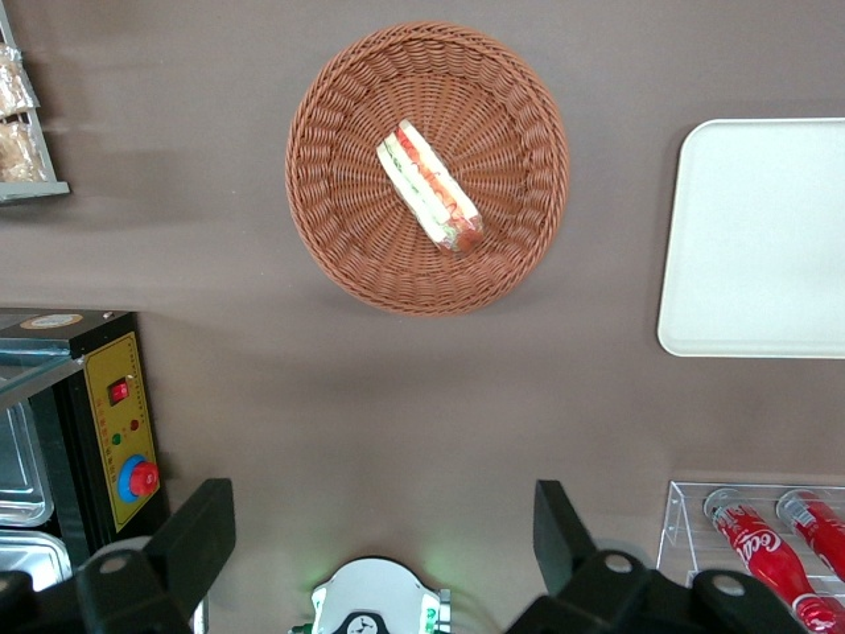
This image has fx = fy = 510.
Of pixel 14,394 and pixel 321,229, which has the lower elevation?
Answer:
Pixel 321,229.
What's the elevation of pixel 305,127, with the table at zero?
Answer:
~0.045 metres.
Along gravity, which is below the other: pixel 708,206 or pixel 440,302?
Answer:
Pixel 708,206.
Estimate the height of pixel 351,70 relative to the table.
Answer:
~0.033 metres.
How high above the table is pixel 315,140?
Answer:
~0.030 metres.
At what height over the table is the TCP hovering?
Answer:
~0.459 metres.
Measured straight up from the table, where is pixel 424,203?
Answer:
~0.098 metres.
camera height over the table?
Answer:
~0.598 metres.
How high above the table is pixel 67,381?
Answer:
~0.130 metres.
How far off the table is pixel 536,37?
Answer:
~0.000 metres.
